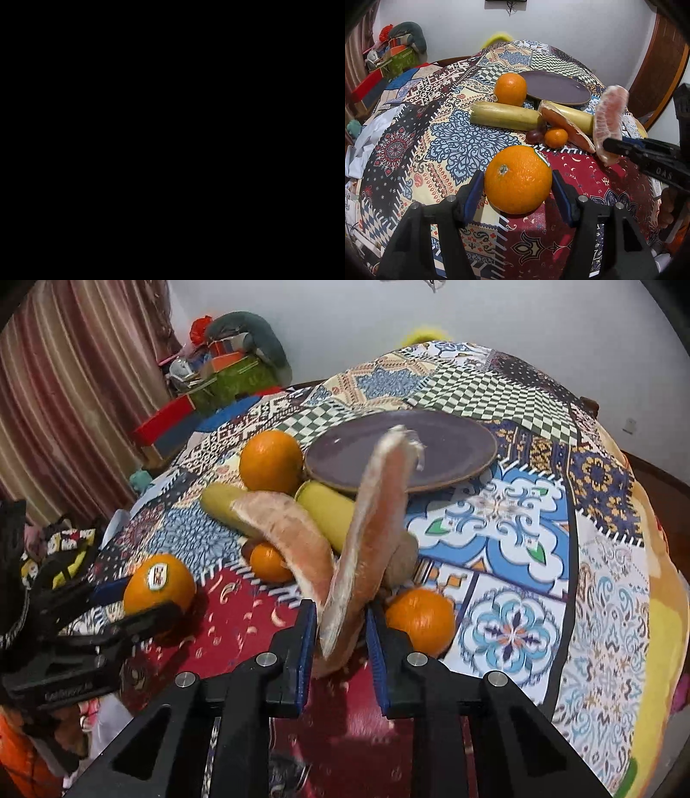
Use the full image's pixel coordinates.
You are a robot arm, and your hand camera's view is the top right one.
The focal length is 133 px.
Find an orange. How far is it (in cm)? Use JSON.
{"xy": [517, 178], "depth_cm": 9.4}
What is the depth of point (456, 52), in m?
1.158
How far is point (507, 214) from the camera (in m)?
0.111
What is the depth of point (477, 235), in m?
0.093
